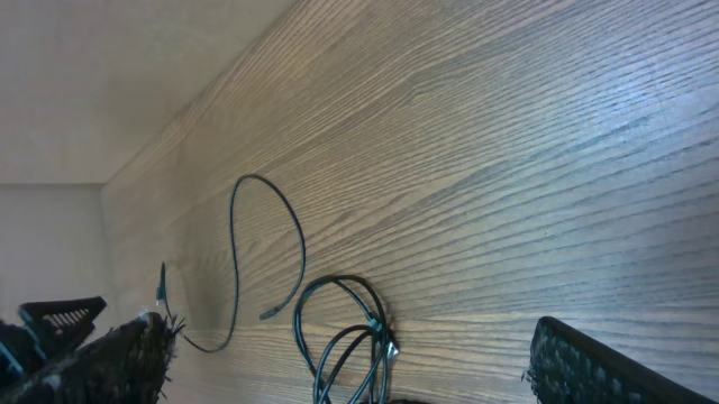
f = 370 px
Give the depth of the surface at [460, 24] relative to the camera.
About 30.3 cm.
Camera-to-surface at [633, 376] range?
About 6.3 cm.
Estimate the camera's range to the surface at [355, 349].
About 40.9 cm.
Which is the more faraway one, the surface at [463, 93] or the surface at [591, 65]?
The surface at [463, 93].
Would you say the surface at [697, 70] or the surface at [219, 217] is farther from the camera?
The surface at [219, 217].
